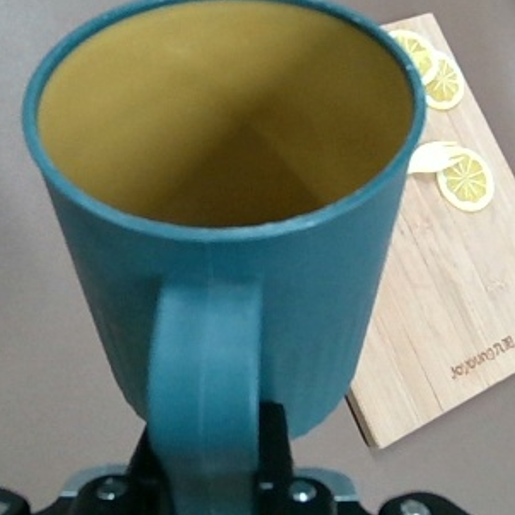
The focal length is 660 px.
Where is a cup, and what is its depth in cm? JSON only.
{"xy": [224, 133], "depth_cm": 18.2}
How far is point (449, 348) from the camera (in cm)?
54.1
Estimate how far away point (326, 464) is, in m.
0.50
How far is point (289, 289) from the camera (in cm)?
11.9
